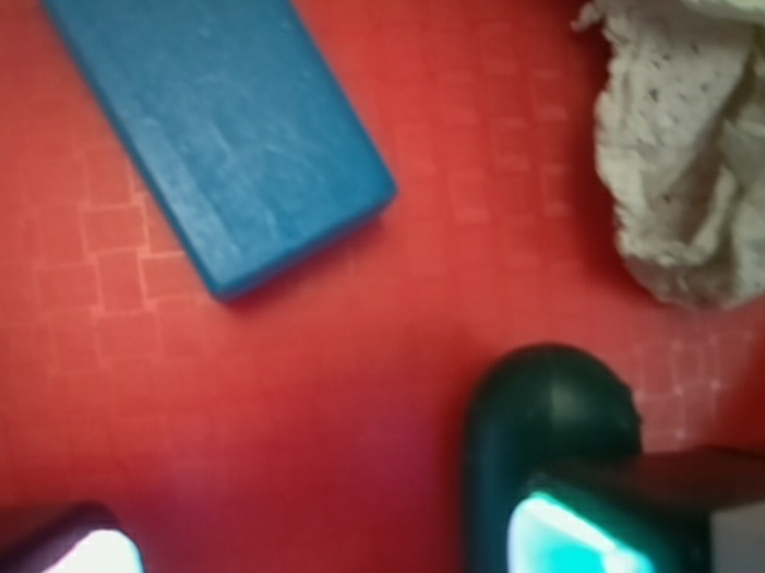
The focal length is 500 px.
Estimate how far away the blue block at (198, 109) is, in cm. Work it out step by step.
True span ≈ 2.8 cm
Edges: (128, 151), (312, 43)
Span in the image = √((312 - 128)² + (151 - 43)²) = 213 px
Depth = focal length × true span / span in the image = 500 × 2.8 / 213 = 6.6 cm
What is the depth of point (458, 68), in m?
0.081
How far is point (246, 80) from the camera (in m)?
0.063
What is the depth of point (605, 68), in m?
0.083
